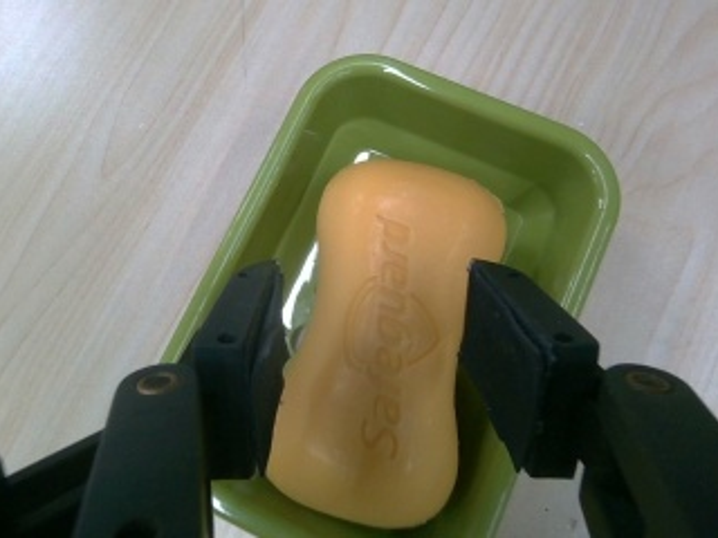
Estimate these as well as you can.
Q: what is distance of the green soap dish at (573, 182) to the camera
No need to be exact. Reply in plain English.
A: The green soap dish at (573, 182) is at a depth of 14 centimetres.
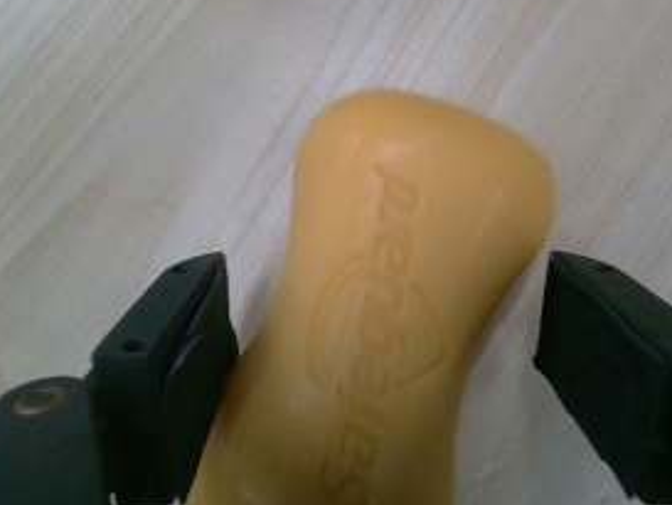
Q: what is distance of pixel (220, 92) to the camera
No need to be exact. Reply in plain English.
A: Pixel (220, 92) is at a depth of 13 centimetres.
